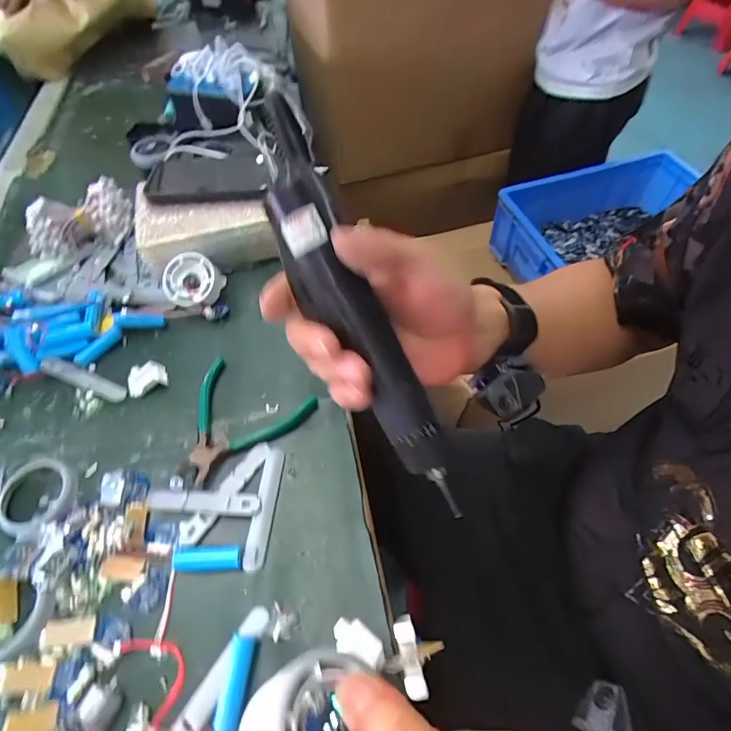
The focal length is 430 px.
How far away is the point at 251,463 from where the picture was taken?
356 mm

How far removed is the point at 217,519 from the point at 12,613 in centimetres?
14.7

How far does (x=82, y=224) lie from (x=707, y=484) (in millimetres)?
627

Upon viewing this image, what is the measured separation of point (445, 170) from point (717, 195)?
3.131 feet

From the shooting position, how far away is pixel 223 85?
618 mm

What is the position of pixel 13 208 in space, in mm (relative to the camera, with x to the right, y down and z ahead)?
(-465, -207, 570)

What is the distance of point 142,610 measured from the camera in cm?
29.7

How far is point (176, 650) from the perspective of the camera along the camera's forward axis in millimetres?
284

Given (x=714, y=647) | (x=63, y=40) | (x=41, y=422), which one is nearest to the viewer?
(x=714, y=647)

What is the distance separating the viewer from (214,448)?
1.184 feet

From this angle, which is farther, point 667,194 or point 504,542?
point 667,194

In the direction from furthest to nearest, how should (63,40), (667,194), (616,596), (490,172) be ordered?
(490,172)
(667,194)
(63,40)
(616,596)

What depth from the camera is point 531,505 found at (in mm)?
444

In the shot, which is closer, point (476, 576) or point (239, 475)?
point (239, 475)

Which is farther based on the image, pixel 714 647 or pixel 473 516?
pixel 473 516

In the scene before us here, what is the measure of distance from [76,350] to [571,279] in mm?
482

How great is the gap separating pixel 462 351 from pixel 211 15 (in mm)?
1102

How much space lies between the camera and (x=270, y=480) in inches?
13.66

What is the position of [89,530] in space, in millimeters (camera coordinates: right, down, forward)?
(-210, 125, 325)

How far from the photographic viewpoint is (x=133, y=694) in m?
0.269

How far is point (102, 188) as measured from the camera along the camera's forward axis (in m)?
0.496

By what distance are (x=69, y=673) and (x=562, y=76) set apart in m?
1.183

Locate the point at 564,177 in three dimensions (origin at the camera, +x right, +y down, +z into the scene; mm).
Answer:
(415, -392, 913)
